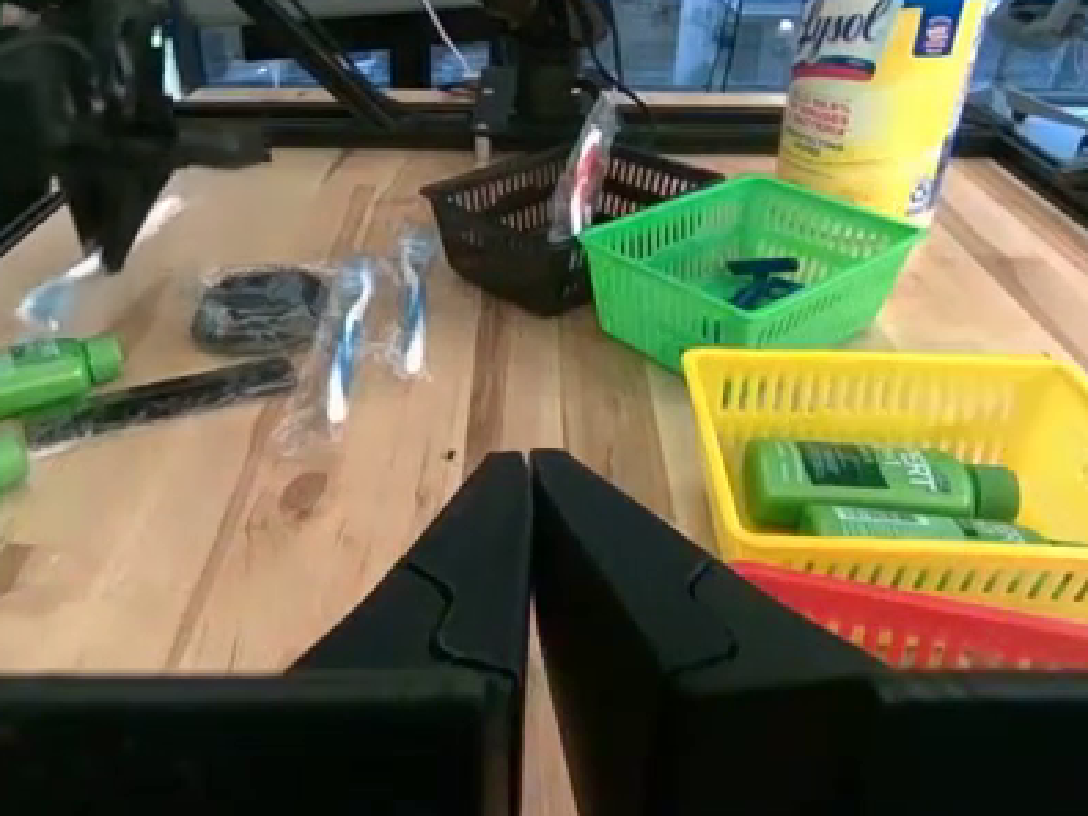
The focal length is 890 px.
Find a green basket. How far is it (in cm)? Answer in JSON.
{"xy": [636, 270], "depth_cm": 43.6}
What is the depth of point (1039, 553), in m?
0.275
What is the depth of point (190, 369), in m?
0.461
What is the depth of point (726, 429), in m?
0.375
